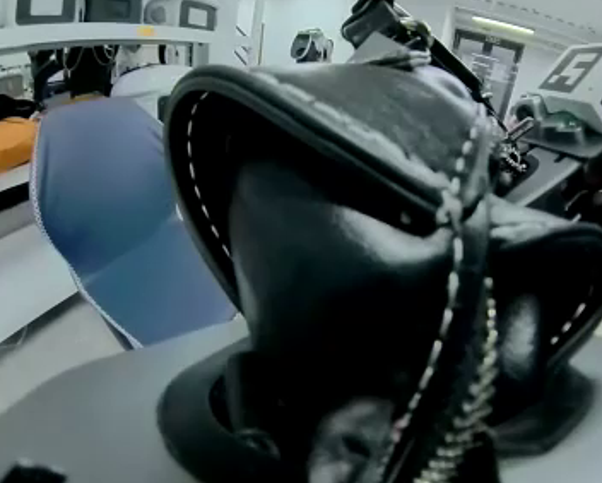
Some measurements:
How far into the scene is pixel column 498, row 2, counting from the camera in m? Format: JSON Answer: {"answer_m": 2.45}
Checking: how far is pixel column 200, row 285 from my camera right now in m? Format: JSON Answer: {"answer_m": 0.72}
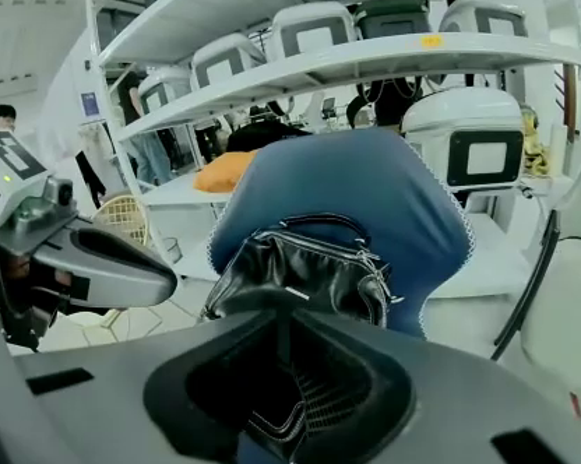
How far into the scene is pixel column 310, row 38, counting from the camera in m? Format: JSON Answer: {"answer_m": 0.57}
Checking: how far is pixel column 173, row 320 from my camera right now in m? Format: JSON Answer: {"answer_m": 1.11}
